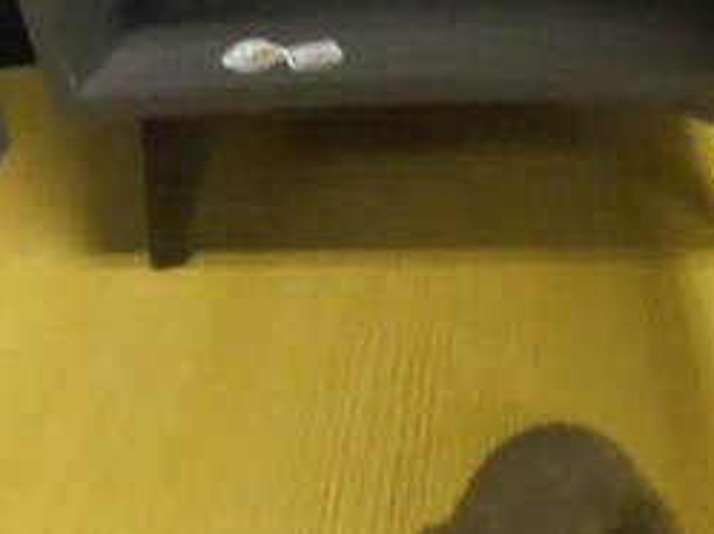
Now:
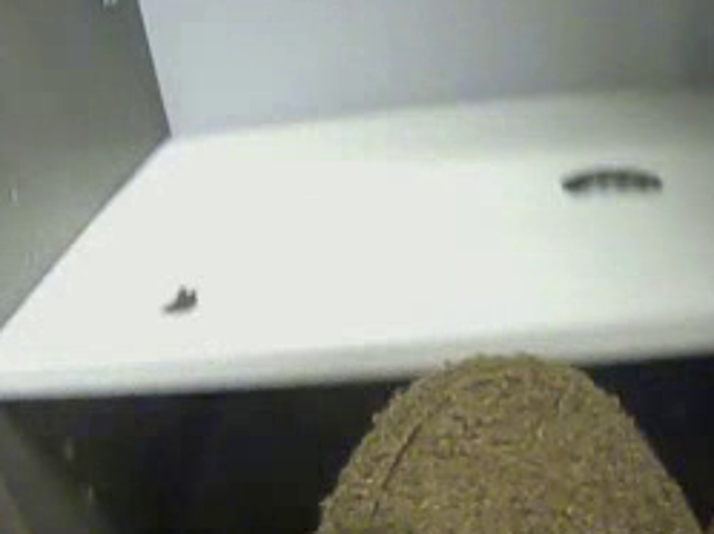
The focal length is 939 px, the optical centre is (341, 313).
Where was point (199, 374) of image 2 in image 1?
out of view
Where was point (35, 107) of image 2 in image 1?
out of view
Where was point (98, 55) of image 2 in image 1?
out of view
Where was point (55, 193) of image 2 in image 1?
out of view
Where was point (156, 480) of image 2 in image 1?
out of view
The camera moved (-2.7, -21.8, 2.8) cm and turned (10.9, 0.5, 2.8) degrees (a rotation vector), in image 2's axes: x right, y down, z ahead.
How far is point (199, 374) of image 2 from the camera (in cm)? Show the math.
Match in image 1: out of view, so can't triangulate
Estimated depth: about 30.4 cm
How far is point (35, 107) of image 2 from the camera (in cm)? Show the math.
Match in image 1: out of view, so can't triangulate
Estimated depth: about 38.1 cm
